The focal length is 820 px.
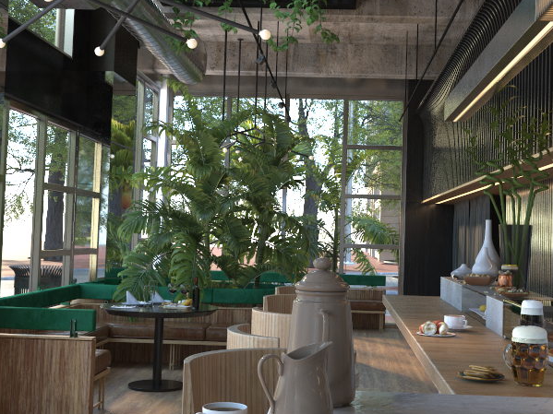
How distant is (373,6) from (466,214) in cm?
356

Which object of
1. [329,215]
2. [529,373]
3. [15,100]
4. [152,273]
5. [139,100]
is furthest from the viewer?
[329,215]

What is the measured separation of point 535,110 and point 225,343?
4.39m

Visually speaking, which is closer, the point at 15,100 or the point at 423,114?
the point at 15,100

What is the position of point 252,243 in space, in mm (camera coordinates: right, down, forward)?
(-271, 420, 9409)

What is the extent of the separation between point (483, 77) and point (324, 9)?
5.35 meters

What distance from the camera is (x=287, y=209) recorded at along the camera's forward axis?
44.3 feet

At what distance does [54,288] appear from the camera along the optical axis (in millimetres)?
8555

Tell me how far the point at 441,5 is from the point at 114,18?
3.75 m

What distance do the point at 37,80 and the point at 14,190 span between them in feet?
3.52

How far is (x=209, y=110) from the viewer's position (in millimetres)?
13656

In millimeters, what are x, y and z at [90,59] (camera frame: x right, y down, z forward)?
(-2138, -1697, 9466)

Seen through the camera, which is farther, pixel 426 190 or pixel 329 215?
pixel 329 215

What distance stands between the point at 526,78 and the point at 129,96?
564 cm

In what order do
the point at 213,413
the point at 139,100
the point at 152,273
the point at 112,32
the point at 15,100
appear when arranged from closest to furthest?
1. the point at 213,413
2. the point at 112,32
3. the point at 15,100
4. the point at 152,273
5. the point at 139,100

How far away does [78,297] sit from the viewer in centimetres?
923

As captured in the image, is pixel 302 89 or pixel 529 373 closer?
pixel 529 373

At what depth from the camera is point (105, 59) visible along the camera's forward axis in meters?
9.46

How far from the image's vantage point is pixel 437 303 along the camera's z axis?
5.26 metres

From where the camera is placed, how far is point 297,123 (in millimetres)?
13533

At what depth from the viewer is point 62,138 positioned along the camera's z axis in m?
9.11

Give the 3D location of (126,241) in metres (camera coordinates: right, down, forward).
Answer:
(-1.86, 0.42, 10.24)

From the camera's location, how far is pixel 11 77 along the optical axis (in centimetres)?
732
